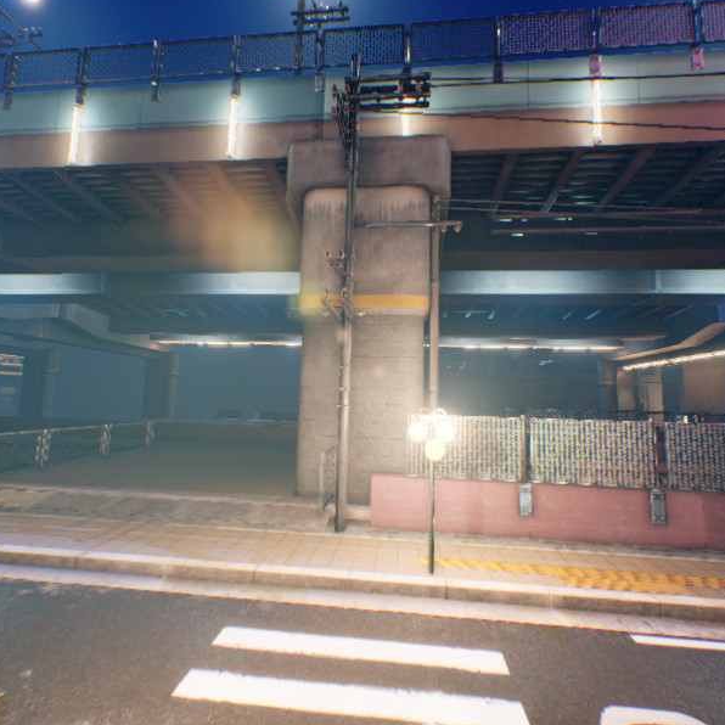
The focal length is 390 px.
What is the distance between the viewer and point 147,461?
1363 centimetres

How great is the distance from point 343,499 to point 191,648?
11.8ft

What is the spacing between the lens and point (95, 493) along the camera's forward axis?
8892 millimetres

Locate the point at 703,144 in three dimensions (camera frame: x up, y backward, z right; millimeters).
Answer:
(5636, -9916, 8806)

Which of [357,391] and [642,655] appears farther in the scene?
[357,391]

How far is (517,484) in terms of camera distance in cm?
746

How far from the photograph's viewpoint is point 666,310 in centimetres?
2740

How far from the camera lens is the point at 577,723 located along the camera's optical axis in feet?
11.2

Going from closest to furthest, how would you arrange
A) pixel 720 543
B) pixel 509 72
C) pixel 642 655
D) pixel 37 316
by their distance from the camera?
1. pixel 642 655
2. pixel 720 543
3. pixel 509 72
4. pixel 37 316

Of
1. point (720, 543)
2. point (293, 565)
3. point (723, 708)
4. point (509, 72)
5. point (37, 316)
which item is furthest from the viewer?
point (37, 316)

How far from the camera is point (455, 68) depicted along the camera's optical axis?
10.7 metres

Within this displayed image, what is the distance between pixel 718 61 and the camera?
9.96 m

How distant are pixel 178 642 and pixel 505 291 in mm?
18207

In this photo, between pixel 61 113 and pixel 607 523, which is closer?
pixel 607 523

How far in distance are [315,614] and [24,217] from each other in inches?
714

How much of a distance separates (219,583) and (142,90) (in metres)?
13.8

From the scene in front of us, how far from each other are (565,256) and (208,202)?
1301 centimetres

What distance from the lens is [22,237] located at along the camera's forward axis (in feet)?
51.6

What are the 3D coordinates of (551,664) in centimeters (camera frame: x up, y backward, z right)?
(-319, -415, 200)

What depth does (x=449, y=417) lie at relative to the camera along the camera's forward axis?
7.54 meters

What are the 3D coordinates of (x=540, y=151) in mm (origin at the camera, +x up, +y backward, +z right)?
(5703, -10399, 4817)

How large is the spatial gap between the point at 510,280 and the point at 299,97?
40.5 feet

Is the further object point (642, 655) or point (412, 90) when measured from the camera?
point (412, 90)
